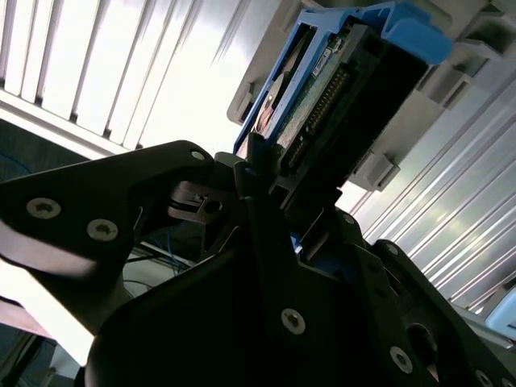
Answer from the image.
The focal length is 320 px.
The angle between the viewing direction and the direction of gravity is 31°.
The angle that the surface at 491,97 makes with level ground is 0°.
